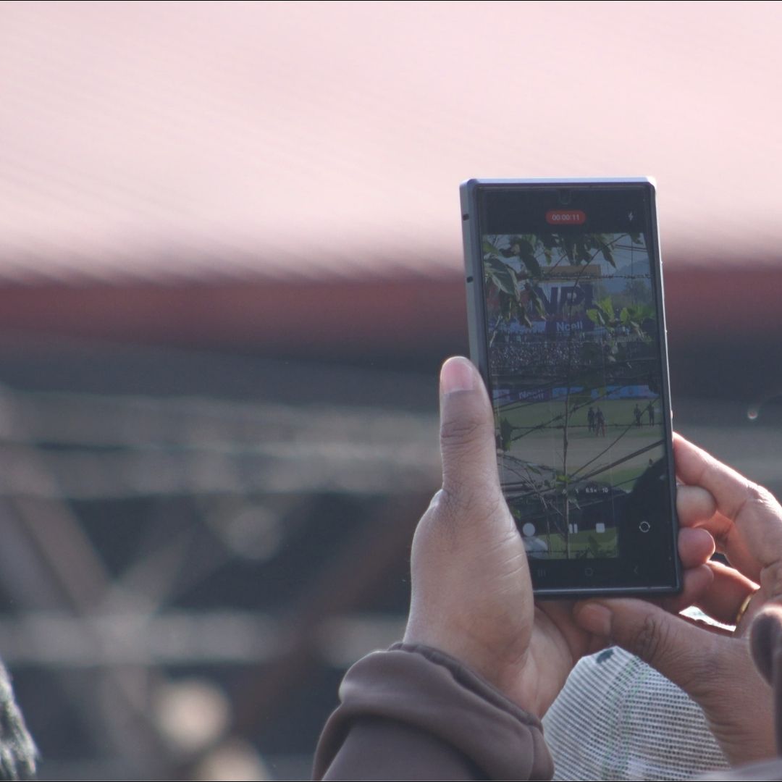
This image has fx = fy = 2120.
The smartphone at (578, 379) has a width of 0.07 m.
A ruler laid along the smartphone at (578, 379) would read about 0.16 m.
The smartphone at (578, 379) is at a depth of 0.84 m.
